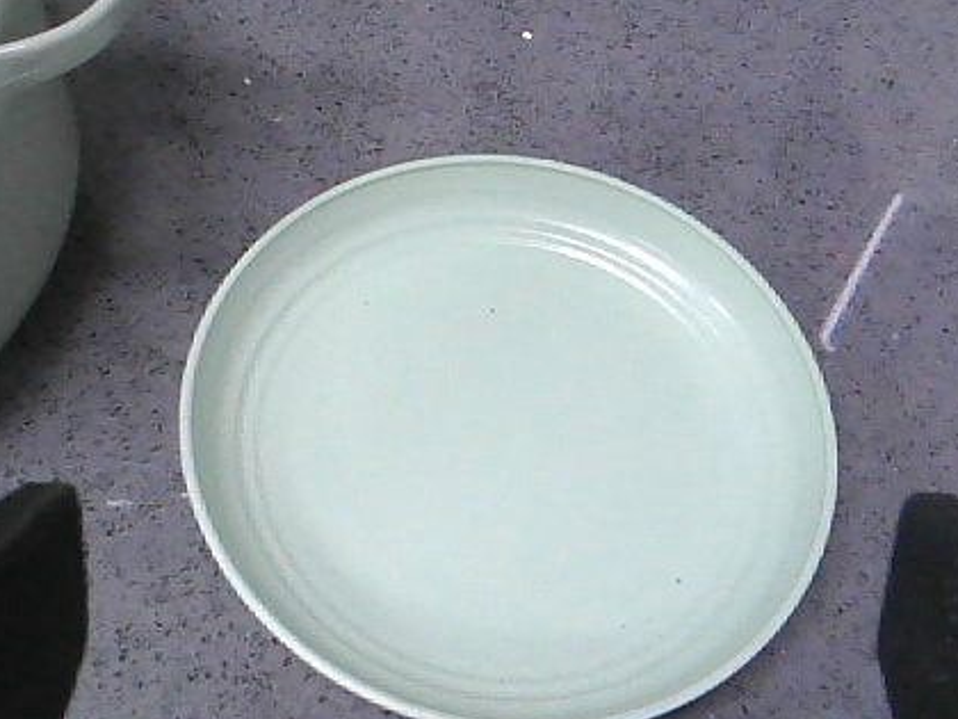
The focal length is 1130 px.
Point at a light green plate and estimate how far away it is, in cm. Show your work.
Position in the image: (509, 439)
Edges: (183, 447), (833, 447)
Apparent size = 833 - 183 = 650 px
Real size ≈ 19.2 cm
Distance = focal length * real size / apparent size = 1130 * 19.2 / 650 = 33.4 cm
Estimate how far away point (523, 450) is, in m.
0.356
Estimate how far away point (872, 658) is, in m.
0.337
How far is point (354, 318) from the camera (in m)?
0.375
